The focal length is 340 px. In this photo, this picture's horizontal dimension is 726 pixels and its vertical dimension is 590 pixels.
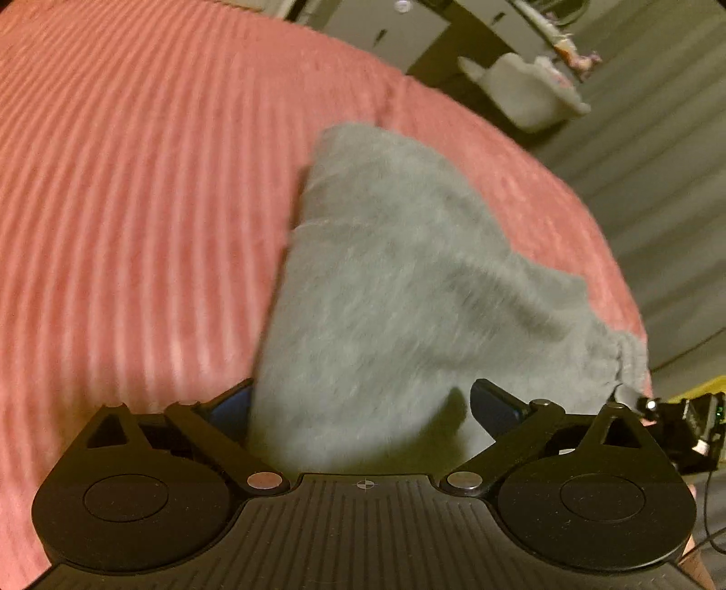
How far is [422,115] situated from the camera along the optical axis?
340mm

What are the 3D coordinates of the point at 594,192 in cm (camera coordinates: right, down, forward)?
(104.4, -50.0, 123.3)

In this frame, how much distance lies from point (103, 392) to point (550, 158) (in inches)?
73.64

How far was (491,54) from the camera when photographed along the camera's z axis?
117.7 centimetres

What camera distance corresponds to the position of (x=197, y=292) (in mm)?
142

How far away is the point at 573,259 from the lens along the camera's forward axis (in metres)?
0.482

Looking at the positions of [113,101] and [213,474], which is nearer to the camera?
[213,474]

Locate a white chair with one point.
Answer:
(526,91)

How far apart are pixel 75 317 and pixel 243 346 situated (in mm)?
81

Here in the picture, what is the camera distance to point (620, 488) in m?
0.047

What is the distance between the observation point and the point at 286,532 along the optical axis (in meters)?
0.047

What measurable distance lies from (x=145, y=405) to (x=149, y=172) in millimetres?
125

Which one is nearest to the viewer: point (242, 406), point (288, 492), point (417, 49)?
point (288, 492)

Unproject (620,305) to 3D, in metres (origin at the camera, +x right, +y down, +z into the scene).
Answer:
(0.546, 0.006, 0.574)

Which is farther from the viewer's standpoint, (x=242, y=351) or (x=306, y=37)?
(x=306, y=37)

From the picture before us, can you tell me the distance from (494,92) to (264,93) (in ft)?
4.469

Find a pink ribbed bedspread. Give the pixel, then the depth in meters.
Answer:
(135, 181), 0.145 meters

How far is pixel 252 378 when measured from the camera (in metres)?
0.141

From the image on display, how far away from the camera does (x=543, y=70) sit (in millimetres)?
999
